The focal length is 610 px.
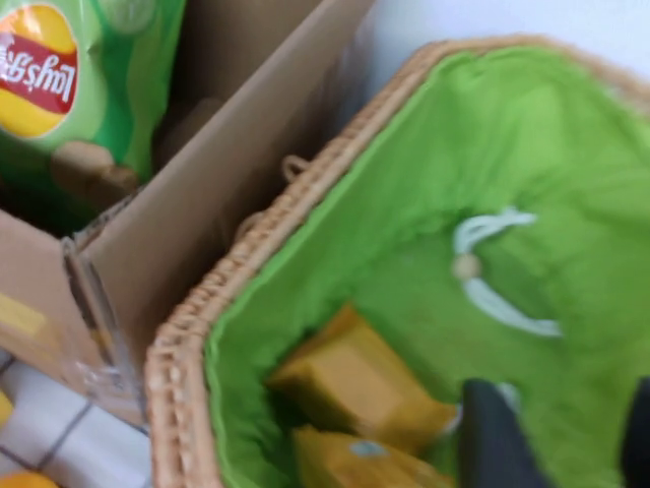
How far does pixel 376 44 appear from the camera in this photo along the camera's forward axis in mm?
344

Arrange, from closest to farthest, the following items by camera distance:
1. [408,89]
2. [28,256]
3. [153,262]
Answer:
[28,256] < [153,262] < [408,89]

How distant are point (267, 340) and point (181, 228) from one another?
62mm

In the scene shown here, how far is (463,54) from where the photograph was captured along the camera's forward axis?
0.30m

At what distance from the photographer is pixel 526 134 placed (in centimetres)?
32.4

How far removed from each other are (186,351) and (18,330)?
107 mm

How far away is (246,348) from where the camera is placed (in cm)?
24.0

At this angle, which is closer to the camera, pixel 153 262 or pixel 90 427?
pixel 153 262

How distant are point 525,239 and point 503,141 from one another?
5.7cm

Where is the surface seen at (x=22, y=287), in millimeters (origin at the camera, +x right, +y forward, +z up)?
(-105, 219, -10)

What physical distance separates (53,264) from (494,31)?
24.4 cm

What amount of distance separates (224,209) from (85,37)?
0.11 meters

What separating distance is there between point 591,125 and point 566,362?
0.391 ft

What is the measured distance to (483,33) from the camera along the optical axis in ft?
1.05

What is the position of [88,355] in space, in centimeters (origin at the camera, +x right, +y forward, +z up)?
(-9.1, 24.4, -3.8)

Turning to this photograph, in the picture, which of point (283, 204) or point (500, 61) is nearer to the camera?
point (283, 204)

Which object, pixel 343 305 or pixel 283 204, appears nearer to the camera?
pixel 283 204

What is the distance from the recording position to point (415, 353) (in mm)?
314

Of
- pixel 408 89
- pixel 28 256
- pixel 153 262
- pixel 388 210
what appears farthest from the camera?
pixel 388 210

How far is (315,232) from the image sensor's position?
241 millimetres

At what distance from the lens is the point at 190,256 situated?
0.24 m

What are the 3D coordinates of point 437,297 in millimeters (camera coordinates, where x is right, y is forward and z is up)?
(63, 335, -21)

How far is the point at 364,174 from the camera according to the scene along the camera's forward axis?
26.2 centimetres
